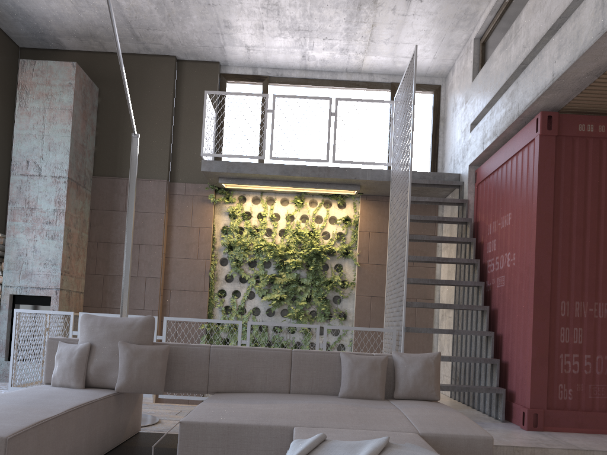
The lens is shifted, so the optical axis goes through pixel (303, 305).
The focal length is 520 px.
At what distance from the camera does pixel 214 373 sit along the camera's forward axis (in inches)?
154

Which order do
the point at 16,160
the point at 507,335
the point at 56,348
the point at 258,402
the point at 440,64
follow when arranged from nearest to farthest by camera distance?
1. the point at 258,402
2. the point at 56,348
3. the point at 507,335
4. the point at 16,160
5. the point at 440,64

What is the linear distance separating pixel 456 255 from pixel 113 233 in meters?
5.14

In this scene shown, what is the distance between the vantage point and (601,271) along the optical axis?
504cm

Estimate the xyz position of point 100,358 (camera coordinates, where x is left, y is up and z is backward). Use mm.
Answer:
(1455, -380, -3724)

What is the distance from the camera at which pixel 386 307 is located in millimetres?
7071

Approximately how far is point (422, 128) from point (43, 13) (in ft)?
19.0

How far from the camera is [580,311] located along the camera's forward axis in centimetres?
503

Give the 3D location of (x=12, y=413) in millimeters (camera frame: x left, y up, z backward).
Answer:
(1508, -558, -2696)

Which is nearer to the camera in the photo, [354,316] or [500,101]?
[500,101]

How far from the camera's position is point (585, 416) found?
4.96m

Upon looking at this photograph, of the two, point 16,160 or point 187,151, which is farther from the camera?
point 187,151

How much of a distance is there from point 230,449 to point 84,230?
620cm

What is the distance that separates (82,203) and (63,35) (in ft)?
8.27

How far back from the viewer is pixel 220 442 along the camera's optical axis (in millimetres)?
2770

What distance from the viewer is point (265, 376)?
12.9ft

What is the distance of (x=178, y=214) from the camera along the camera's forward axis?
8.16 m

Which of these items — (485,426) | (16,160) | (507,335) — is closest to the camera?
(485,426)

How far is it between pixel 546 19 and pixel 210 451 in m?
4.85

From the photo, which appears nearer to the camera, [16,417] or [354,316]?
[16,417]

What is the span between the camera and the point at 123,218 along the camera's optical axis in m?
8.04

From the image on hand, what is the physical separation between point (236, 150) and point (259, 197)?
855mm

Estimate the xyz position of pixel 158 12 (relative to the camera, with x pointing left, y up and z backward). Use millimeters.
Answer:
(1961, 3974, -7032)
